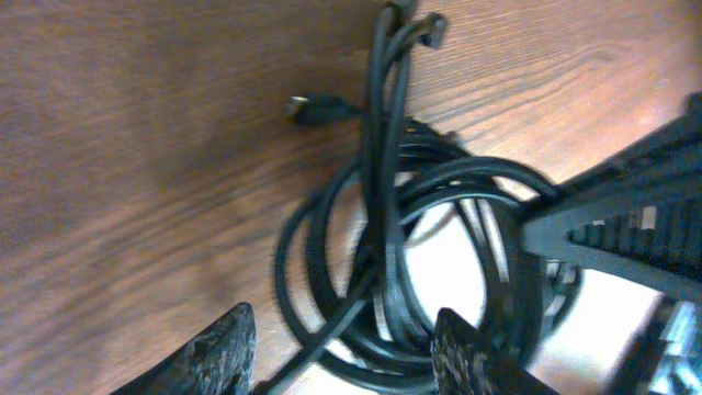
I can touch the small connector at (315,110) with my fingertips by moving 17 millimeters to the left, 35 millimeters up and 98 millimeters forward.
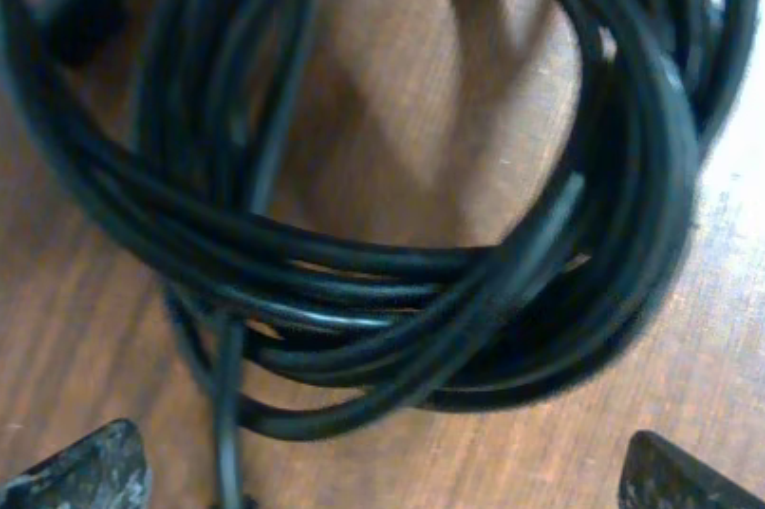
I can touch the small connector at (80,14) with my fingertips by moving 73 millimeters to the left, 57 millimeters up and 81 millimeters forward.
